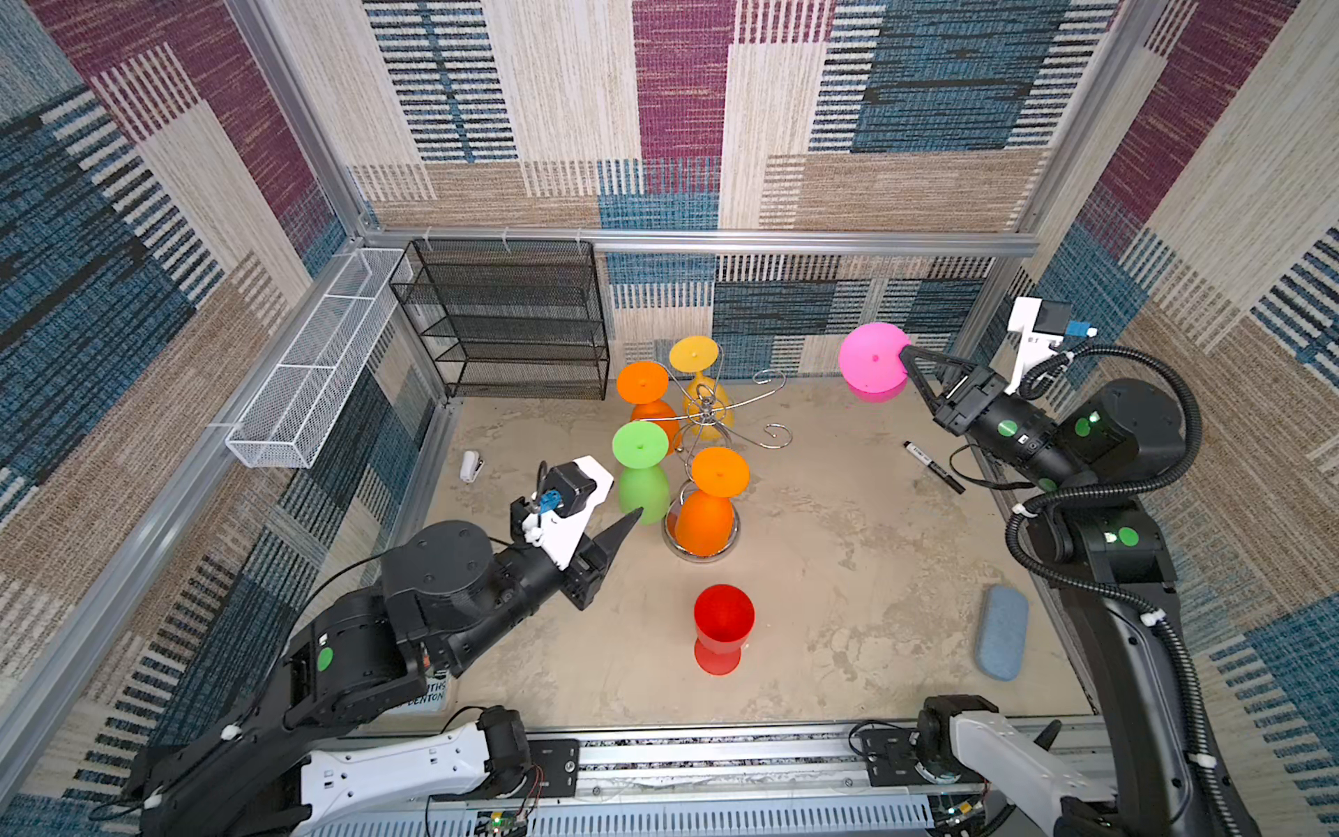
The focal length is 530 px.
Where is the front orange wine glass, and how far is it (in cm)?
(704, 524), 73.0 cm
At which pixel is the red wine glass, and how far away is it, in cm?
(724, 614), 76.0 cm
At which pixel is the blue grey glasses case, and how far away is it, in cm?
(1002, 628), 84.4 cm
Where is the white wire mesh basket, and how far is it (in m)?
(291, 416), 0.720 m
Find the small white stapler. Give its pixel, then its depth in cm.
(471, 460), 105.6 cm
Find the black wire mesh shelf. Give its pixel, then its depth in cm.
(500, 319), 112.6 cm
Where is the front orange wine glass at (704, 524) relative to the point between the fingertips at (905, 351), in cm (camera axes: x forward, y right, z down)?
16.5, -20.6, 21.3
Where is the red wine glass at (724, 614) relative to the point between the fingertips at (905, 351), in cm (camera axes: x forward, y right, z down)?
19.5, -17.5, 34.7
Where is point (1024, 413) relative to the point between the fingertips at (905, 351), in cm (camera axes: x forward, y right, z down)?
-7.2, 7.9, 6.8
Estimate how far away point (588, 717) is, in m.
0.798
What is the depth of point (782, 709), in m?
0.804
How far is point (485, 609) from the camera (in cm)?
37.5
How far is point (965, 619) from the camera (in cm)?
88.5
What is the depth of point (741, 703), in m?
0.806
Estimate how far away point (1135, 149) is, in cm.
75.6
